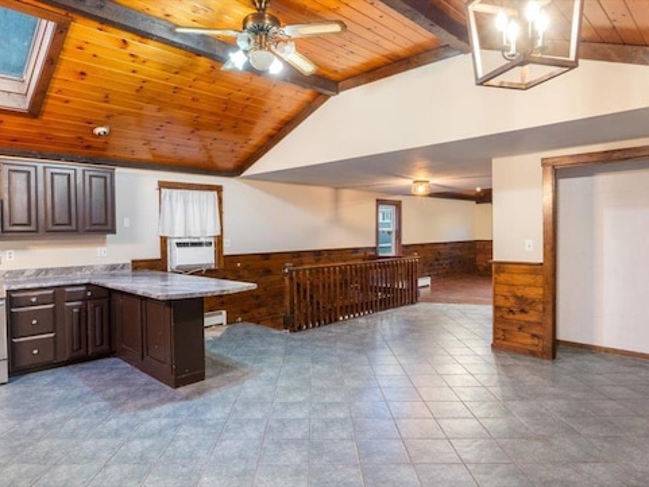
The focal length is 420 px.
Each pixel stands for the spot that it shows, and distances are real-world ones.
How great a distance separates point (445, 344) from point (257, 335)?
2.34m

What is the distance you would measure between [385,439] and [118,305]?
10.2 ft

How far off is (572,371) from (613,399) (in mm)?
689

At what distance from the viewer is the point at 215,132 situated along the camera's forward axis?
528 centimetres

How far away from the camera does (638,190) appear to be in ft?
14.9

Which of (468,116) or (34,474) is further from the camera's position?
(468,116)

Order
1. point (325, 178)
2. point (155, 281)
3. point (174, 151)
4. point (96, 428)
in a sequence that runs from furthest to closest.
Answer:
point (325, 178)
point (174, 151)
point (155, 281)
point (96, 428)

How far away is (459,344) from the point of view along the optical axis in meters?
4.99

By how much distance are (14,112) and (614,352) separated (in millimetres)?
6586

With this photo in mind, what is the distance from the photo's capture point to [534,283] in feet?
14.9

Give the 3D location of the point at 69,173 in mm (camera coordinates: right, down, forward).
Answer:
(-2774, -763, 4530)

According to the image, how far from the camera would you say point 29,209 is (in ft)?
14.1

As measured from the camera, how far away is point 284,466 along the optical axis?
2.49 meters

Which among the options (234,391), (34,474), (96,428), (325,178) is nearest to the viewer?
(34,474)

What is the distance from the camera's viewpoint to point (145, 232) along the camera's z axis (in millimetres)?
5569

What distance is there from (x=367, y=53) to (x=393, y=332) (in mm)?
3372

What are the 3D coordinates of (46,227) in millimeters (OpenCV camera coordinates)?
(-2959, -172, 4426)

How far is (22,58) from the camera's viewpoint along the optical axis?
3.76 meters

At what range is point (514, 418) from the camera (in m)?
3.09

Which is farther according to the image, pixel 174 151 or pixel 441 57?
pixel 174 151

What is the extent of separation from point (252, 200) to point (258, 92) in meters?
2.33

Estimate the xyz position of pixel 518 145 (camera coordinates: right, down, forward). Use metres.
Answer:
(1.89, -0.96, 4.20)

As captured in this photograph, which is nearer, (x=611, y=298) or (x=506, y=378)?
(x=506, y=378)
